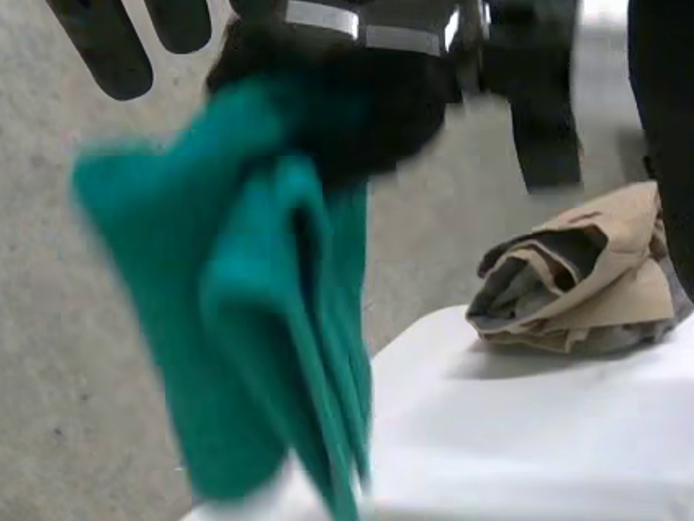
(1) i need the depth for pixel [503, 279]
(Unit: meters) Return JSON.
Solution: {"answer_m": 0.640}
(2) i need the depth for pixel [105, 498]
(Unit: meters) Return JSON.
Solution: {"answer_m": 0.657}
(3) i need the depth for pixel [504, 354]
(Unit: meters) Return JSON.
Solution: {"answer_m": 0.724}
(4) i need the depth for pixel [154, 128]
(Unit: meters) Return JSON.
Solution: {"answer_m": 0.758}
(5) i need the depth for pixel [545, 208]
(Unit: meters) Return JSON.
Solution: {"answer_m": 1.336}
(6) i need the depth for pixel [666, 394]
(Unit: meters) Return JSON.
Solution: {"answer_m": 0.512}
